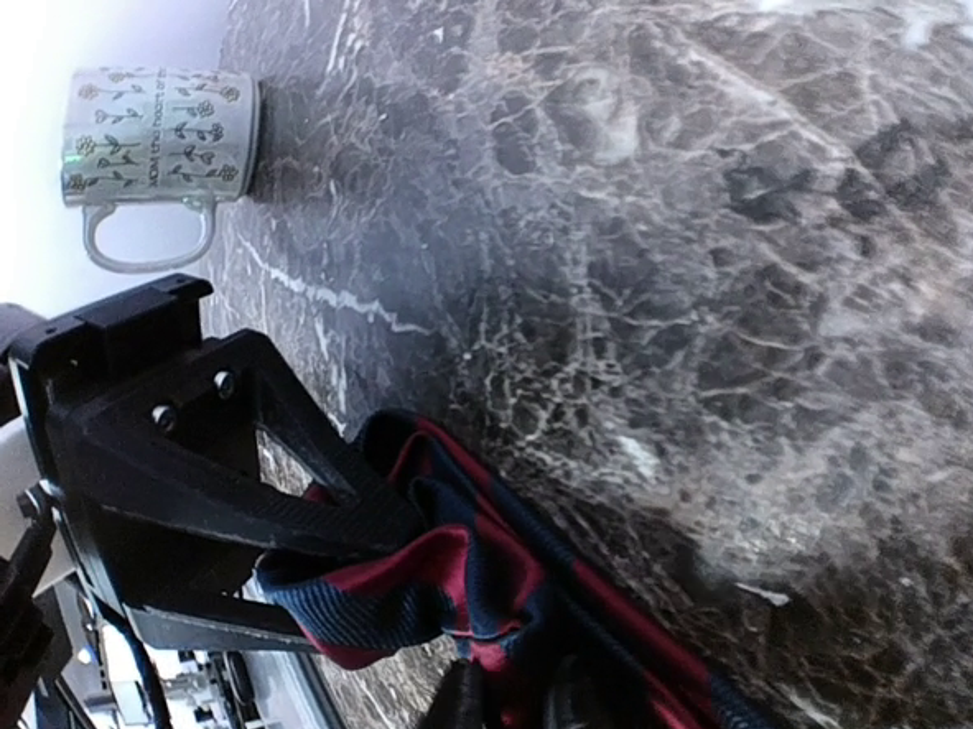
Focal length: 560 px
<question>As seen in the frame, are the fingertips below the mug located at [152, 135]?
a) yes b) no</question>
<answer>a</answer>
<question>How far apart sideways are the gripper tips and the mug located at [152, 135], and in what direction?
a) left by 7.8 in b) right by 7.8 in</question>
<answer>a</answer>
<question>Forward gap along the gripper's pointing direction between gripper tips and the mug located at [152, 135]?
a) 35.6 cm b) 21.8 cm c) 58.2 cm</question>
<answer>b</answer>
